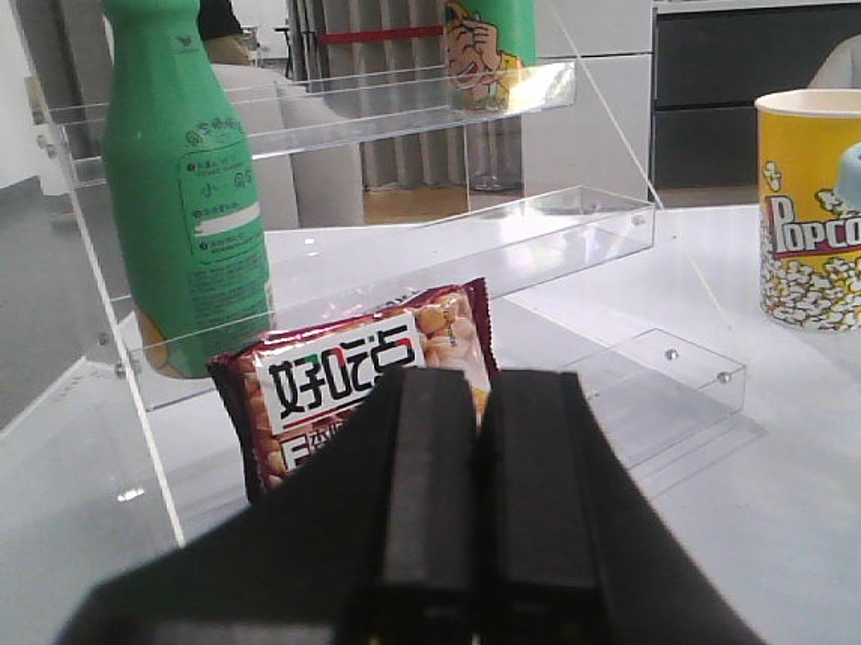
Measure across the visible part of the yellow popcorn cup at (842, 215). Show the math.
Physical span ≈ 19.8 cm
Edge pixels: (842, 89), (842, 331)
Span in the image = 331 - 89 = 242 px
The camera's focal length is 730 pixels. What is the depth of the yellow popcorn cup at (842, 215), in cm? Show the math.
Depth = focal length * physical span / span in the image = 730 * 19.8 / 242 = 59.7 cm
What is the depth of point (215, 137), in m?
0.34
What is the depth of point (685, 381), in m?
0.53
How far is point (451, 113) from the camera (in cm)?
48.0
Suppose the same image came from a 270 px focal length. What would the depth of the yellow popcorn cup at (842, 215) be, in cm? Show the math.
Depth = focal length * physical span / span in the image = 270 * 19.8 / 242 = 22.1 cm
